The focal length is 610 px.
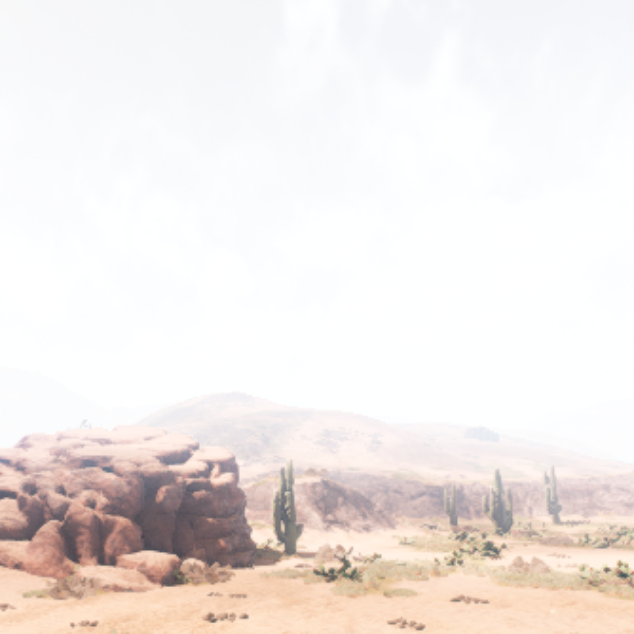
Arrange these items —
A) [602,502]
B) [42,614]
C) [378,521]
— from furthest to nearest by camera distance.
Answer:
[602,502], [378,521], [42,614]

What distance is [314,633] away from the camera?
8.45 metres

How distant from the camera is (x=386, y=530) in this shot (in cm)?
3411

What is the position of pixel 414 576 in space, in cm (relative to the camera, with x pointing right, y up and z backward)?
(241, -653, -1464)

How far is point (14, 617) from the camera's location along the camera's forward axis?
9.05 m

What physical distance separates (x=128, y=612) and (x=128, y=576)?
353 centimetres

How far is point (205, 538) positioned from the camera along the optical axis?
56.0 ft

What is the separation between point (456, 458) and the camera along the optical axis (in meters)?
77.7

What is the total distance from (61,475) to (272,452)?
52.3 m

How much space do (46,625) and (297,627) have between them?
3.99 m

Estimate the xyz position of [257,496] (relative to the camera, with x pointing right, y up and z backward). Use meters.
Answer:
(-3.45, -10.53, -33.50)

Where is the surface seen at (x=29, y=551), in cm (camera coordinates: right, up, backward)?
(-760, -624, -1433)

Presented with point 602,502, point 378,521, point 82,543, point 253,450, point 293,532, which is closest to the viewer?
point 82,543

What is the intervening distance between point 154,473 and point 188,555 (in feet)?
8.45

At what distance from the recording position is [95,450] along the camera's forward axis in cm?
1831

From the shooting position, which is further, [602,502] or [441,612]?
[602,502]

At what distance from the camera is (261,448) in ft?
227

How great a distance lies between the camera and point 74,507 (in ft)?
50.4

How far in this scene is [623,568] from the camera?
14.5 m

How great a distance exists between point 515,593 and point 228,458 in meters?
11.4

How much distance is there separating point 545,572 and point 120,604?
35.1ft

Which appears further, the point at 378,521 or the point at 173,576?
the point at 378,521

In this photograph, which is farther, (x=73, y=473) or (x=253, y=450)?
(x=253, y=450)
